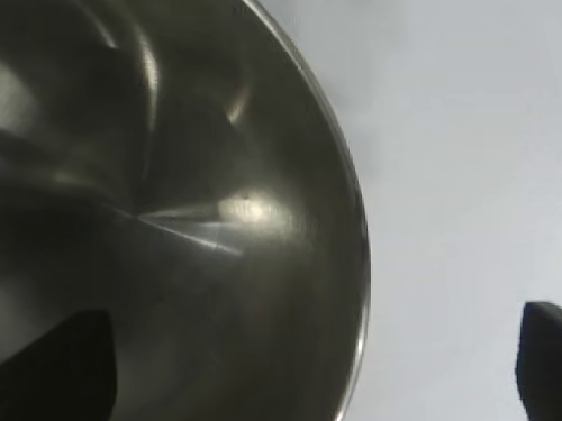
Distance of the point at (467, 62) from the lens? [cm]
About 25.1 cm
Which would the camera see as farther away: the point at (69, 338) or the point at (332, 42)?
The point at (332, 42)
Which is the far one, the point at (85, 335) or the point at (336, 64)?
The point at (336, 64)
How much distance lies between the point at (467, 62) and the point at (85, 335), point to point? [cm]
About 20.5 cm
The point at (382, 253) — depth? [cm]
About 26.1 cm
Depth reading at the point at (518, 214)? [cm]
About 25.3 cm
